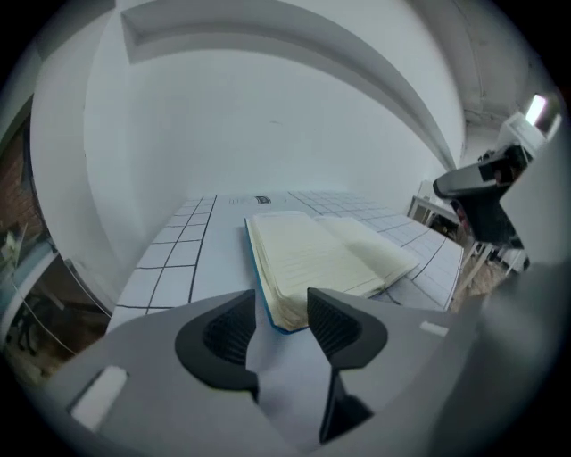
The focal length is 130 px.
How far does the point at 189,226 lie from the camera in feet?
0.836

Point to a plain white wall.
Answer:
(294, 134)

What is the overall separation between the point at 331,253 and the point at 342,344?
0.126 m

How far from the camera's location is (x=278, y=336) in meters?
0.096

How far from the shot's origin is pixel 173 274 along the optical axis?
0.139 metres

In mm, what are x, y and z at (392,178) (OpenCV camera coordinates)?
(822, -364, 824)

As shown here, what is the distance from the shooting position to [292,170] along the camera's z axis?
1.793 feet

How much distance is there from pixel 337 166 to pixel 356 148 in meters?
0.160

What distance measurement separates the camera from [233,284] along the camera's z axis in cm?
14.2

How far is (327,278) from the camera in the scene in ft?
0.473

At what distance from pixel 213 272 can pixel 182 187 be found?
0.437 m

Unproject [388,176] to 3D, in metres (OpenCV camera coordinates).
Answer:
(0.762, -0.362, 0.798)

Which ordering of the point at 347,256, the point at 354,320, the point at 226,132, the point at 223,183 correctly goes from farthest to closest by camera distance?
1. the point at 223,183
2. the point at 226,132
3. the point at 347,256
4. the point at 354,320

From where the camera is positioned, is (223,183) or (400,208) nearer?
(223,183)

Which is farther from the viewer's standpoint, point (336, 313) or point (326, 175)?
point (326, 175)

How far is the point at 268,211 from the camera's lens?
1.147ft

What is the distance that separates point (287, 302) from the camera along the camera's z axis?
0.117 metres

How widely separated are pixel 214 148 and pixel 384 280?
1.855 ft

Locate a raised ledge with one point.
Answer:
(268, 33)
